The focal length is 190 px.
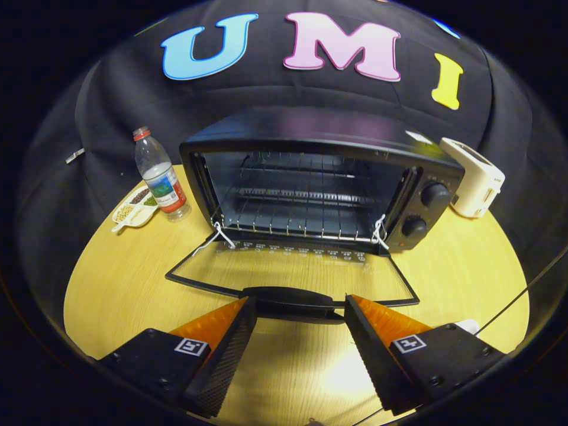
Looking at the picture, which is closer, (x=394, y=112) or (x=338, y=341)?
(x=338, y=341)

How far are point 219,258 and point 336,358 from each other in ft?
0.775

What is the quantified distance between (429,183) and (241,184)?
30.1cm

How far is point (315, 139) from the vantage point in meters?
0.165

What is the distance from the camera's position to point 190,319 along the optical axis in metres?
0.210

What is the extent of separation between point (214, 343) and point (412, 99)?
2.483 feet

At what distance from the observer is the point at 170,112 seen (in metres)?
0.467

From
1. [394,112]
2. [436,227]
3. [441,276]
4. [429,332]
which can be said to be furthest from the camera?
[394,112]

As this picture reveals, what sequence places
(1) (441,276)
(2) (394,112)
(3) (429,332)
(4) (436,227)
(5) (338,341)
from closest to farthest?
(3) (429,332) < (5) (338,341) < (1) (441,276) < (4) (436,227) < (2) (394,112)

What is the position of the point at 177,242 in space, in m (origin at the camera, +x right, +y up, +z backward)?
(-0.196, -0.059, -0.312)

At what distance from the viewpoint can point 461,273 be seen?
228mm

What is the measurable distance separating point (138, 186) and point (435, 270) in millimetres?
759

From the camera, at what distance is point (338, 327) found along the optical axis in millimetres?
202

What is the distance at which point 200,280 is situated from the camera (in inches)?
10.04

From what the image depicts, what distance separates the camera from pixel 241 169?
0.363 m

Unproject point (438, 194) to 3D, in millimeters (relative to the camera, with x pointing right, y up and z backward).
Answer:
(174, 26, -169)

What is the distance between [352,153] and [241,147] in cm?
10.7

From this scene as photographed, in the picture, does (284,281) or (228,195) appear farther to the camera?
(228,195)

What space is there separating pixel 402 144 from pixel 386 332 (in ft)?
0.659

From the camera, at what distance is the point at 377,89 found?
0.419m

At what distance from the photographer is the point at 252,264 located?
27.6 cm

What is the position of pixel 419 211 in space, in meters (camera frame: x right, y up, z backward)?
(0.174, 0.004, -0.206)

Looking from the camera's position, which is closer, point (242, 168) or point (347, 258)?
point (347, 258)
